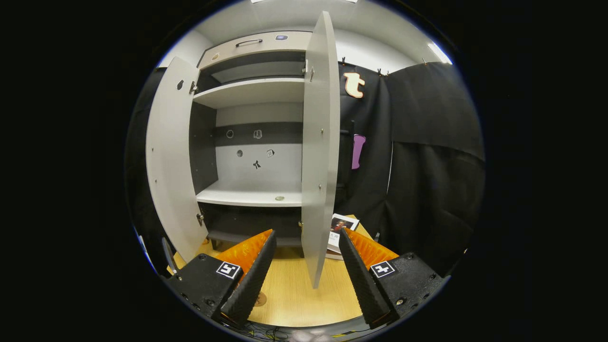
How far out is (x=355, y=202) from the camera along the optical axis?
124.5 centimetres

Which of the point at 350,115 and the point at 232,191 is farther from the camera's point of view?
the point at 350,115

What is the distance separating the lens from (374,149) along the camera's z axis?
1.10m

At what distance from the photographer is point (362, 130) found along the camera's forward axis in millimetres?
1057

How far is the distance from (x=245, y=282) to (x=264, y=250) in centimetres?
4.9

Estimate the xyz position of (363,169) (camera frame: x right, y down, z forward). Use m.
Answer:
(0.503, -0.123, 1.157)

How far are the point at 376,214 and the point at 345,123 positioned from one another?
3.327 ft

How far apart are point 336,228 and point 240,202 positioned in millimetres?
506

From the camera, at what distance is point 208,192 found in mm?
576

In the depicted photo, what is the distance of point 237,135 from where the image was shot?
66.7 centimetres

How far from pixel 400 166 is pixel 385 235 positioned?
2.535 ft

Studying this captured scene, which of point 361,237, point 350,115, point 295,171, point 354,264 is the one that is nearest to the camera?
point 354,264

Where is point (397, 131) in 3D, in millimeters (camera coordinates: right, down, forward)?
(832, -514, 992)

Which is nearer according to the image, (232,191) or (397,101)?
(232,191)

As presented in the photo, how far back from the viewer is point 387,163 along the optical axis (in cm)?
112.8

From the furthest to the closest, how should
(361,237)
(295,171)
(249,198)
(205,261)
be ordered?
1. (295,171)
2. (249,198)
3. (361,237)
4. (205,261)

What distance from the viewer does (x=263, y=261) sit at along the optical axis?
9.9 centimetres

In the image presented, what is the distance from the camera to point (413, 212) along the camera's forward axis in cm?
89.2

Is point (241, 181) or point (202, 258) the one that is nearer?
point (202, 258)

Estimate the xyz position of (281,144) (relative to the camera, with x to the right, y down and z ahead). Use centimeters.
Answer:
(-11.4, -22.1, 70.4)

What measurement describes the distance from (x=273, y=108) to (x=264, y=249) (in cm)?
73.8

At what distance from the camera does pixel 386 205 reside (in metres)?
1.20

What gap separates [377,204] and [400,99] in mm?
1200
